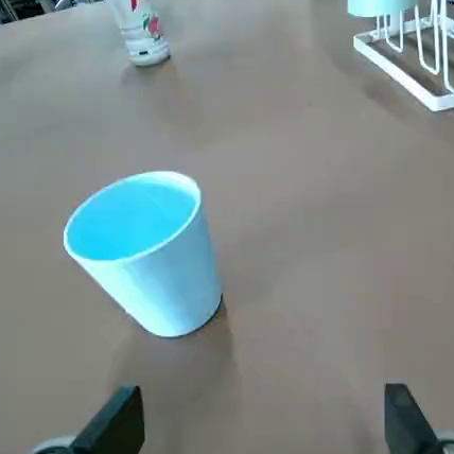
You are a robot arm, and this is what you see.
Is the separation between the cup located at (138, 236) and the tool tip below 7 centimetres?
no

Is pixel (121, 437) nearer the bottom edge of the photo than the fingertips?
yes

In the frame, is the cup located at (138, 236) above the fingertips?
yes

